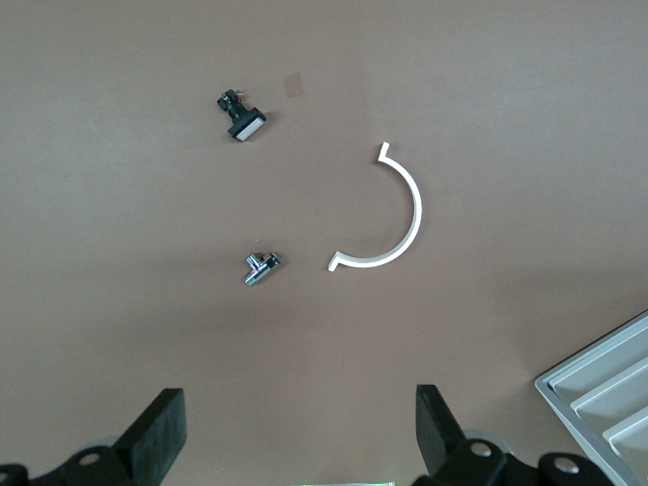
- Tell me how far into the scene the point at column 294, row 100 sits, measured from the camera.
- 0.542 m.
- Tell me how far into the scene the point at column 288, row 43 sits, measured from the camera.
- 0.528 m.
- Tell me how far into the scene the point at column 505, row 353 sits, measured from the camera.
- 0.598 m.
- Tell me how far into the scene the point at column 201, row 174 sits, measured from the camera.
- 0.569 m.
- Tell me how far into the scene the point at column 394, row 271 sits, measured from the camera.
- 0.582 m.
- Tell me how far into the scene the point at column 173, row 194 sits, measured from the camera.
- 0.578 m.
